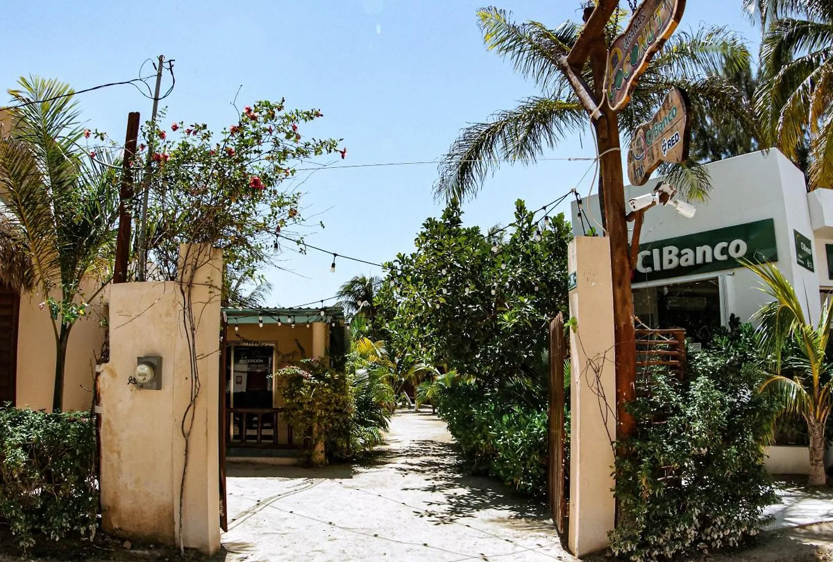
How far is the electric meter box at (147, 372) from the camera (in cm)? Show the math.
Edge pixels: (147, 355), (147, 389)
Physical size: about 31.8 cm
Apparent size = 389 - 355 = 34 px
Focal length: about 660 px
Depth = focal length * physical size / apparent size = 660 * 31.8 / 34 = 617.3 cm
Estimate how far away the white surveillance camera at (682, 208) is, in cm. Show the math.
Edge pixels: (669, 201), (695, 214)
Physical size: about 27.0 cm
Apparent size = sqrt((695 - 669)^2 + (214 - 201)^2) = 29 px
Depth = focal length * physical size / apparent size = 660 * 27.0 / 29 = 614.5 cm
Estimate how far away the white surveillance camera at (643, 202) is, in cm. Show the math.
Edge pixels: (628, 206), (659, 197)
Physical size: about 31.5 cm
Apparent size = sqrt((659 - 628)^2 + (206 - 197)^2) = 32 px
Depth = focal length * physical size / apparent size = 660 * 31.5 / 32 = 649.7 cm
